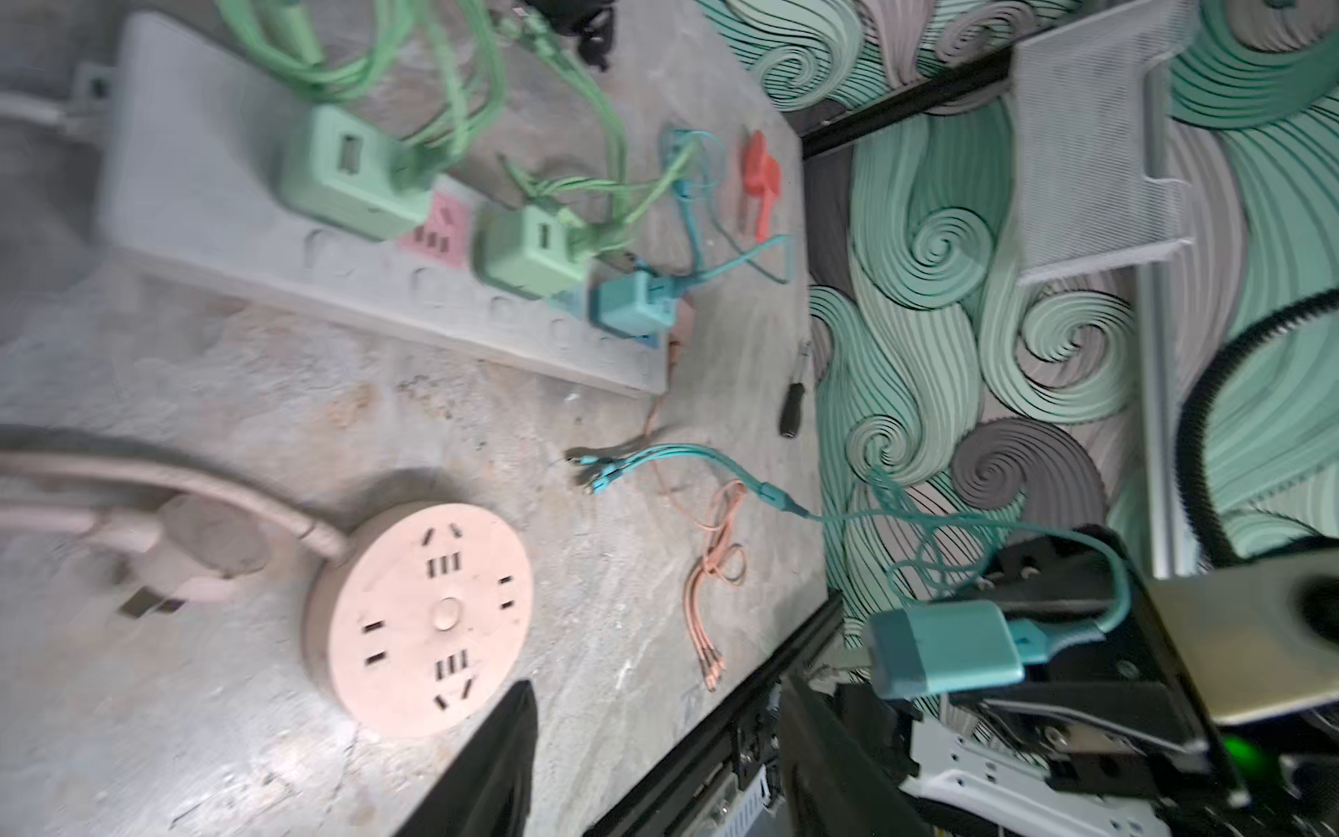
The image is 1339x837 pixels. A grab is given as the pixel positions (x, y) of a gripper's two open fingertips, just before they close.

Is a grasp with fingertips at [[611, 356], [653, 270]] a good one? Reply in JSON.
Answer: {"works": true}

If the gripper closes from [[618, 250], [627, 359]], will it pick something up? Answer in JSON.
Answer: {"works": true}

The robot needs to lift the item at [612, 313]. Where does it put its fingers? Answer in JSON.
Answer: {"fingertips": [[610, 352], [651, 269]]}

